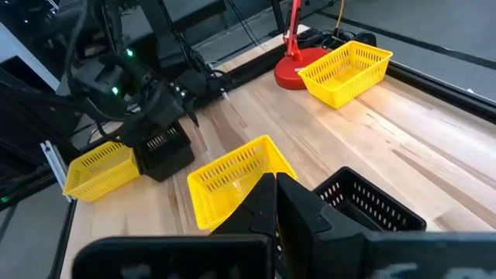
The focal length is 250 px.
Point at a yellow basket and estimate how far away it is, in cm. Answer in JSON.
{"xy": [349, 70], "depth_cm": 58.5}
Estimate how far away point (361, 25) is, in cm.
261.3
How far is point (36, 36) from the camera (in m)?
2.91
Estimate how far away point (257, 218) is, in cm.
6.6
